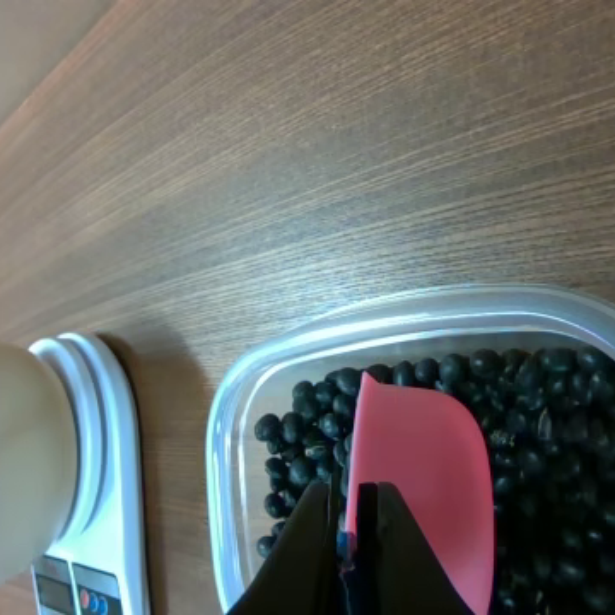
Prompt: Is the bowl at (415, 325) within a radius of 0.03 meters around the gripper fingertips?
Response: No

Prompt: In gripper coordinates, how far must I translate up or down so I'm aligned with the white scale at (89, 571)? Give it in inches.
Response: 9.5 inches down

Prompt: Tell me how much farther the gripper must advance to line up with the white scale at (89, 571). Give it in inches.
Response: 7.3 inches

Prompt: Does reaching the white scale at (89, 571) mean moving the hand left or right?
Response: Left

